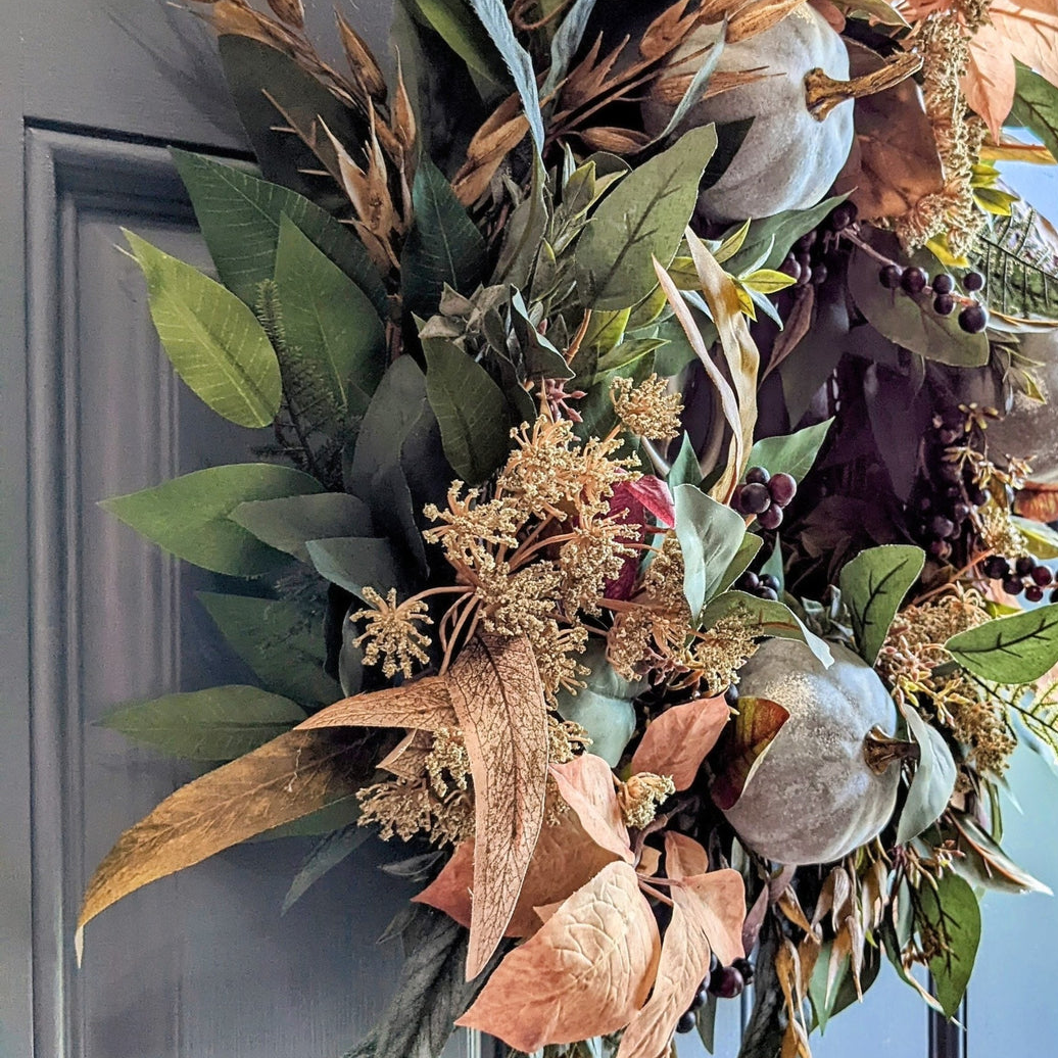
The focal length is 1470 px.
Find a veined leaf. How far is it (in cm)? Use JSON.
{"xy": [229, 809], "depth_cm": 52.7}
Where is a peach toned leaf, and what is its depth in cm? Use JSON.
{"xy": [501, 777], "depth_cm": 49.7}
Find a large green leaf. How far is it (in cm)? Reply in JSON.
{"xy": [209, 512], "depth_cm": 54.3}
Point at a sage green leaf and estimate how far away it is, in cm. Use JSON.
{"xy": [492, 20], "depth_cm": 53.5}
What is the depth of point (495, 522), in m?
0.522
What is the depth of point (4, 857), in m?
0.556
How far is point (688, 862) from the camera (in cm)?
61.5
